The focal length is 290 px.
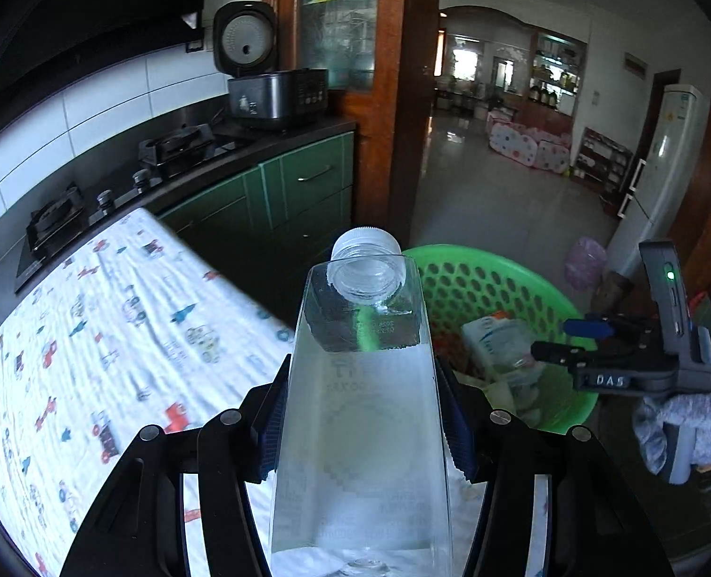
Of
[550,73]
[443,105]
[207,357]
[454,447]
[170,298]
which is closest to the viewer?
[454,447]

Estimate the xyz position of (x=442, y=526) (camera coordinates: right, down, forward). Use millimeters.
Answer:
(24, 69, 60)

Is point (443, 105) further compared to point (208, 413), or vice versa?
point (443, 105)

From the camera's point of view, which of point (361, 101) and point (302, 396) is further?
point (361, 101)

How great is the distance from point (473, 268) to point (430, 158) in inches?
108.35

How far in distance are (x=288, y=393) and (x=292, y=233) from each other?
2.793 feet

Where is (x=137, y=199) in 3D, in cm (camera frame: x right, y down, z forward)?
(-48.3, -19.4, 48.8)

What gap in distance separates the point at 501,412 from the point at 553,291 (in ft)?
1.029

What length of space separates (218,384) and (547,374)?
369mm

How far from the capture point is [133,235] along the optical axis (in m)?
0.356

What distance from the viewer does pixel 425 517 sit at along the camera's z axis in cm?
6.4

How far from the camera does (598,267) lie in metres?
1.276

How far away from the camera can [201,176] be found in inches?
22.03

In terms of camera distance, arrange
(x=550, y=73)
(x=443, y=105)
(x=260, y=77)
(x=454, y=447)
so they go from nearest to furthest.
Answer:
1. (x=454, y=447)
2. (x=260, y=77)
3. (x=550, y=73)
4. (x=443, y=105)

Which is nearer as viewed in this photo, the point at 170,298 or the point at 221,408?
the point at 221,408

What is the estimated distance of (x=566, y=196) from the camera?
2420mm

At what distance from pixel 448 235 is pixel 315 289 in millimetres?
1721

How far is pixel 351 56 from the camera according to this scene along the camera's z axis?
2.667 ft

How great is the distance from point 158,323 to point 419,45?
3.488 ft

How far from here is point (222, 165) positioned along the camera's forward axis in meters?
0.592

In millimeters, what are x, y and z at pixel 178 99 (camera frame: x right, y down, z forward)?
(-666, -696, 758)

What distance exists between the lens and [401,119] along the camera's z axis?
868mm

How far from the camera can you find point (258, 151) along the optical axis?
0.653 m
